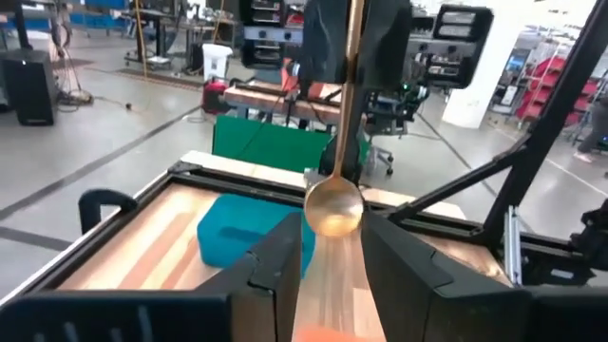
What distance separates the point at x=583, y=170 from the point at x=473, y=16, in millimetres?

Estimated: 5820 mm.

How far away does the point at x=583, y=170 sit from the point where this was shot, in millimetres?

About 4479 mm.

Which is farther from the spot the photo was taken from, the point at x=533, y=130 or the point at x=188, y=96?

The point at x=188, y=96 lies farther out.

